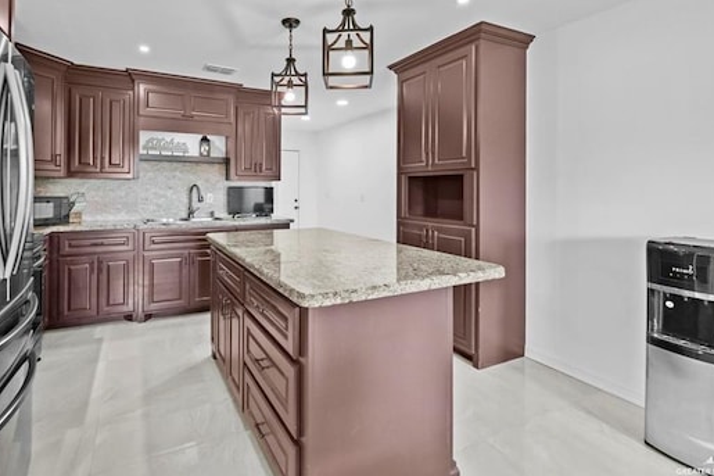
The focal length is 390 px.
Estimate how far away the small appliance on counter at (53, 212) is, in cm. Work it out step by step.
Opposite edges: (33, 204), (74, 204)
Physical size ≈ 39.0 cm
Apparent size = 74 - 33 = 41 px
Distance = focal length · physical size / apparent size = 390 · 39.0 / 41 = 371.0 cm
